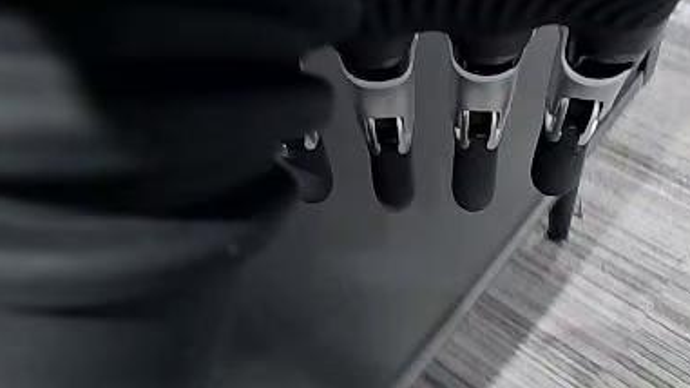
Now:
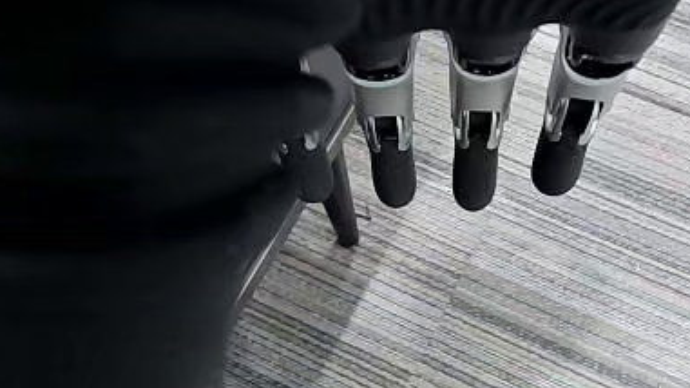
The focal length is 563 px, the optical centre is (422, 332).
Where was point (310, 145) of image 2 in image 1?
on the gripper
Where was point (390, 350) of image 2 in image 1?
[584, 344]
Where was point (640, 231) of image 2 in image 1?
out of view
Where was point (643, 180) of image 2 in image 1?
out of view
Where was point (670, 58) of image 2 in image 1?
out of view
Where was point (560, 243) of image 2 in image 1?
out of view
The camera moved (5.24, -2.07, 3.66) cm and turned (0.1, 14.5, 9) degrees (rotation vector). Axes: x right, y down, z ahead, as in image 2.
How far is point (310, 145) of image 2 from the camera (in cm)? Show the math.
Match in image 1: it moves with the camera, so can't triangulate
Depth by eye ≈ 17.2 cm
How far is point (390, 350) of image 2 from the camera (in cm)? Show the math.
Match in image 1: (584, 344)
Lens distortion: small
Without the rotation = (584, 344) rotated by (-0.1, -14.5, -9) degrees = (438, 331)
Disparity in x = 438 - 390 = 48 px
Pixels from centre = 438 - 422 = 16 px
Depth = (focal length * move right - pixels from centre * move ahead) / disparity = (563 * 5.24 - 16 * 3.66) / 48 = (2950.12 - 58.56) / 48 = 2891.56 / 48 = 60.2 cm
